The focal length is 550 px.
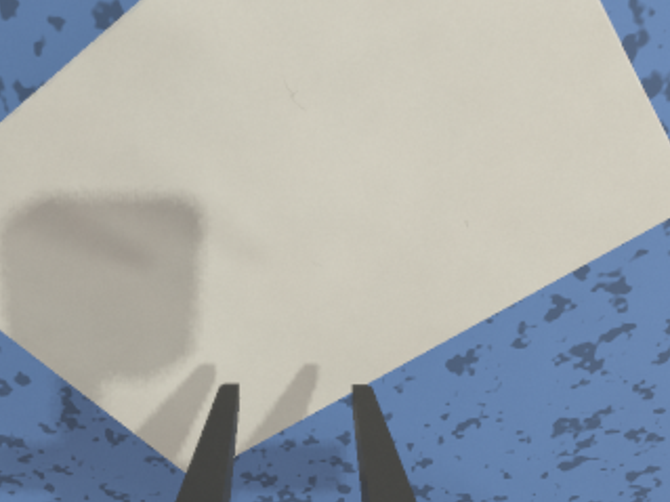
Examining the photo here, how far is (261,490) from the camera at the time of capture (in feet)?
0.83

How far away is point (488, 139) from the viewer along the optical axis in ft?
0.40

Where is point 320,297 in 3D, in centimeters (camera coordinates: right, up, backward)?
(-0.5, -1.1, -14.3)

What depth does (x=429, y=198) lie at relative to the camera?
0.426 feet

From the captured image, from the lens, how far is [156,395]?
0.513 ft

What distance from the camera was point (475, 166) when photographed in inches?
4.98

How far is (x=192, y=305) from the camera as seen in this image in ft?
0.46

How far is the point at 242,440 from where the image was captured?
169 mm

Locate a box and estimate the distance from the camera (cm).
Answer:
(313,135), 11.8 cm

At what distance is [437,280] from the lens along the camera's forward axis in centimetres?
14.3
